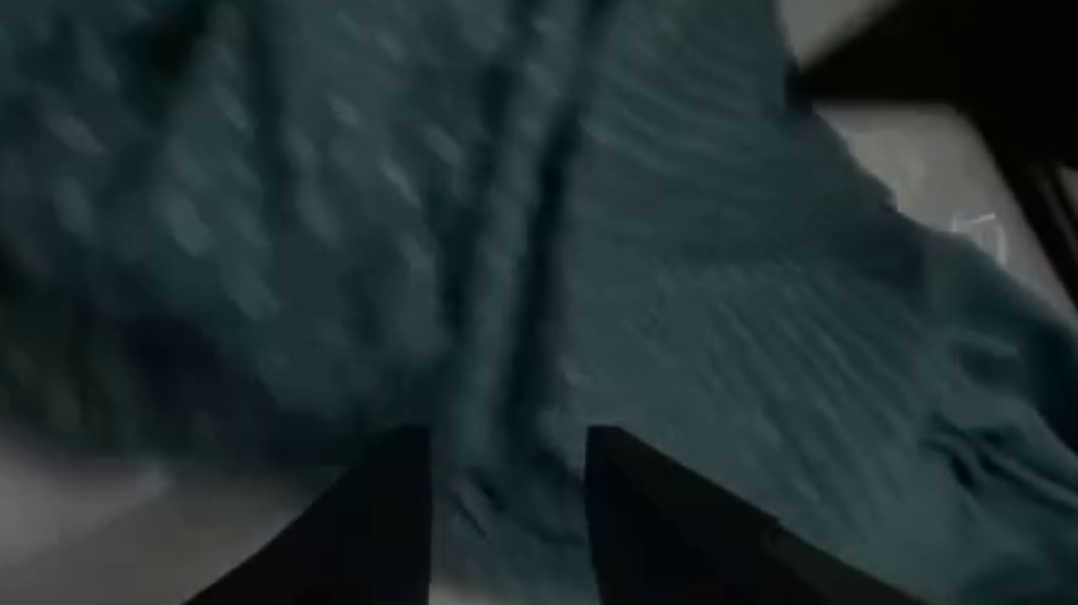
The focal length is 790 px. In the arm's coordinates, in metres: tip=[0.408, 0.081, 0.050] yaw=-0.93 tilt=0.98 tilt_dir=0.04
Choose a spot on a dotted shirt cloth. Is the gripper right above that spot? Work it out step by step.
Dotted shirt cloth: at (40, 186)
Going straight down, the gripper lands at: (347, 512)
Offset right in the image ≈ -0.061 m
Offset up in the image ≈ 0.043 m
Image right, in the arm's axes = (cos(yaw), sin(yaw)) = (cos(-0.93), sin(-0.93)) = (0.598, -0.802)
Image up, in the arm's axes = (-sin(yaw), cos(yaw)) = (0.802, 0.598)
Move = offset right · image right + offset up · image up = -0.061 · (0.598, -0.802) + 0.043 · (0.802, 0.598) = (-0.002, 0.075) m
Target = tip + move = (0.408, 0.081) + (-0.002, 0.075) = (0.406, 0.156) m
Length of the move = √((-0.002)² + 0.075²) = 0.075 m
Lined up (within 0.02 m)? 0.075 ≥ 0.02, so no
